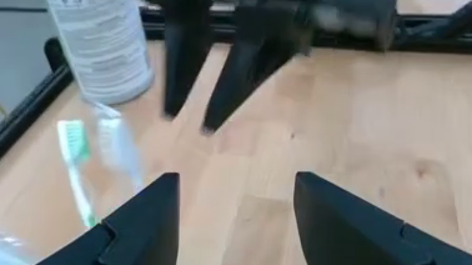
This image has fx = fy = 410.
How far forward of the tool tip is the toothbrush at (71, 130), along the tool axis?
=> 149 millimetres.
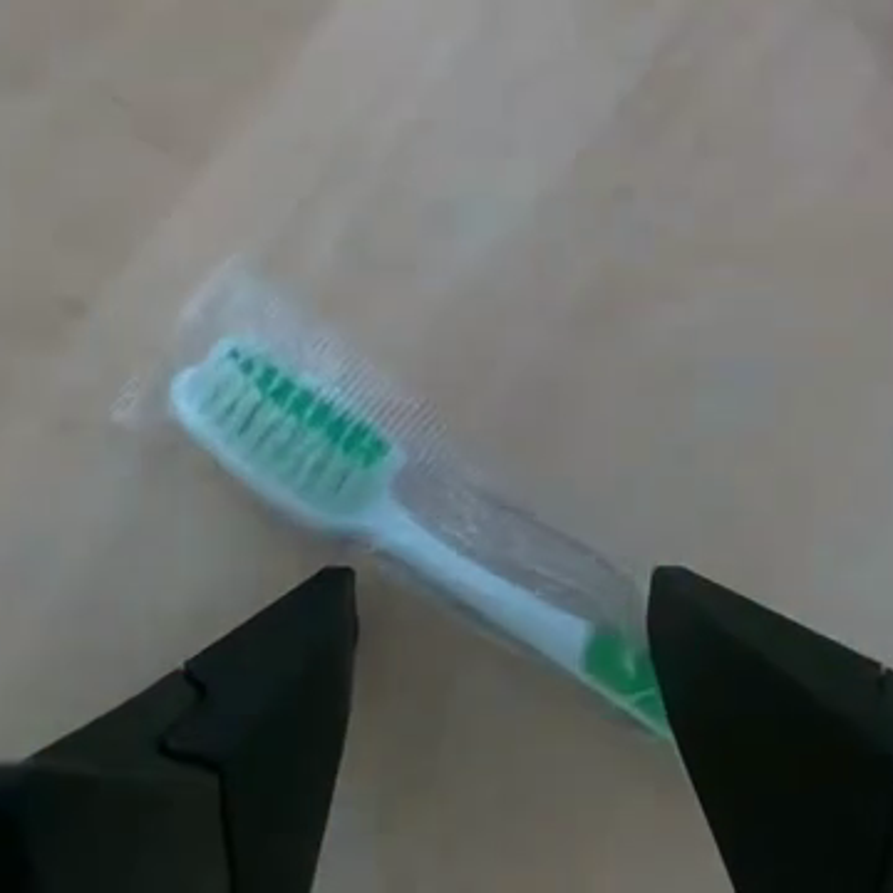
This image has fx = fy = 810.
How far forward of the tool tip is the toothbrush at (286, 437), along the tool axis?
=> 6 millimetres.
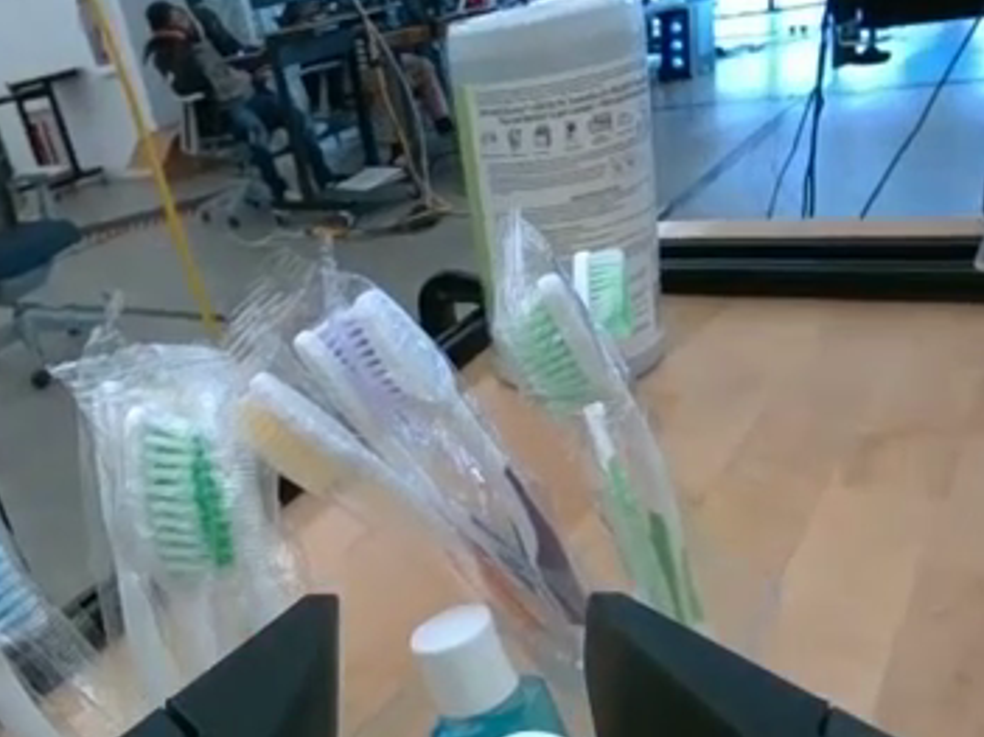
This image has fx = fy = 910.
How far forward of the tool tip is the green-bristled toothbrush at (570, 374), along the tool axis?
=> 87 millimetres.
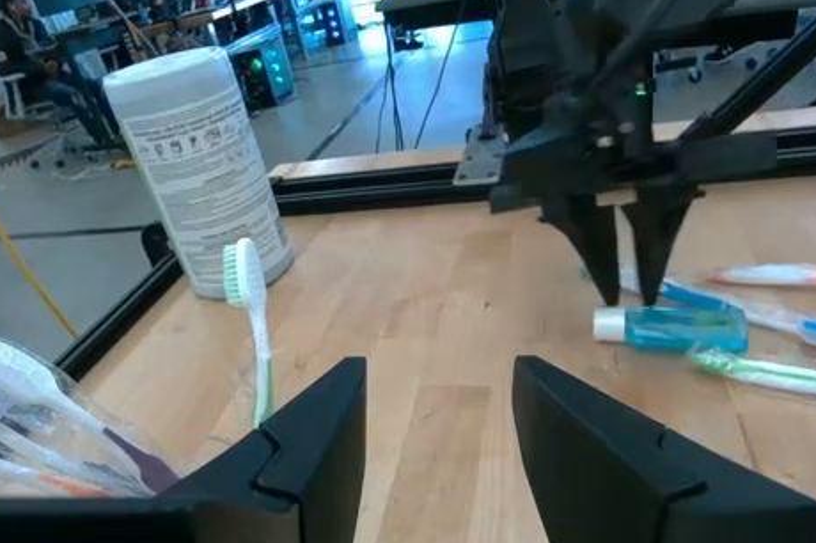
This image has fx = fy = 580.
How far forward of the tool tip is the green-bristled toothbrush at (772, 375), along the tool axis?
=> 194 millimetres.
